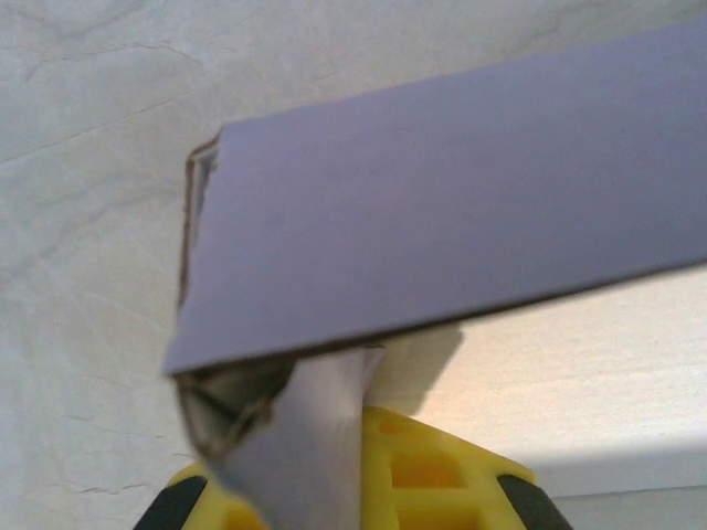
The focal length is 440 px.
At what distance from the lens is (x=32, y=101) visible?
221 millimetres

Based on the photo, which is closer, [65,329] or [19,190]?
[65,329]

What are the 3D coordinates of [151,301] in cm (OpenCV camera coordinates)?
(-8.1, 1.5, 18.0)

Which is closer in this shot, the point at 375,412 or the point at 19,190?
the point at 375,412

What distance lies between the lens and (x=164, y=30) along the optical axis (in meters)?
0.212

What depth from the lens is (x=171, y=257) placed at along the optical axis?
0.599 ft

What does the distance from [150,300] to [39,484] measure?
8.4cm

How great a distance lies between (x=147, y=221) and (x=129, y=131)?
0.048 meters

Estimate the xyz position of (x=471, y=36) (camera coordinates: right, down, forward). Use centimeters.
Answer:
(5.1, -9.4, 17.6)

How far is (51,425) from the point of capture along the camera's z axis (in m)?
0.177

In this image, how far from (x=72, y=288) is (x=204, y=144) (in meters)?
0.087

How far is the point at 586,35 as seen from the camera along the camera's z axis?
0.544 feet

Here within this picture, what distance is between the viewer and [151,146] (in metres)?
0.198

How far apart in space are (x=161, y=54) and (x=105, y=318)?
12.9 cm

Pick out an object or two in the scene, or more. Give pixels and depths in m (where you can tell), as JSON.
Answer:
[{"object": "table", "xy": [88, 120], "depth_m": 0.210}, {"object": "pale lavender thin-cardboard paper box", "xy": [442, 210]}]

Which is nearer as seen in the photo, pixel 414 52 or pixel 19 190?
pixel 414 52

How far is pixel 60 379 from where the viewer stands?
0.594 ft

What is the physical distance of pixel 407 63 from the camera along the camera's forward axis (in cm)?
18.0
